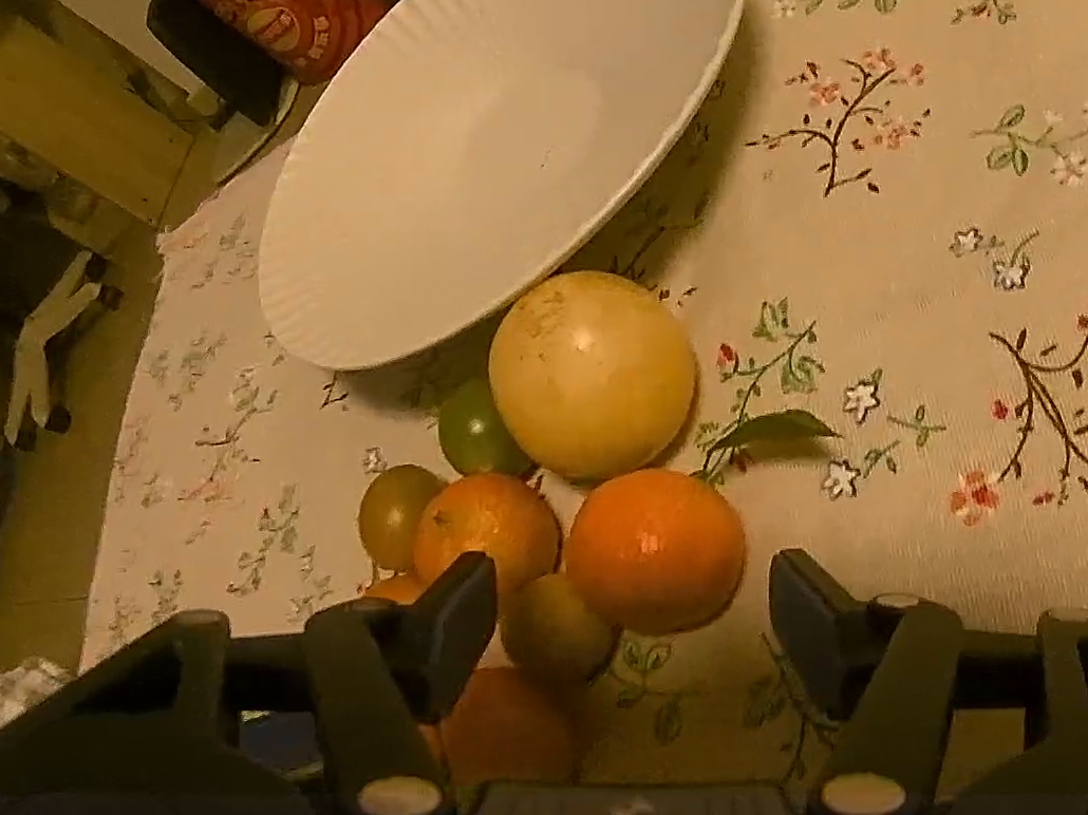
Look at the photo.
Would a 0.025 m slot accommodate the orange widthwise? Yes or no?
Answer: no
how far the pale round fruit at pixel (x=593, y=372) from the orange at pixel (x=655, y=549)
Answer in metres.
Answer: 0.043 m
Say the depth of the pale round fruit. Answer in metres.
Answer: 0.175 m
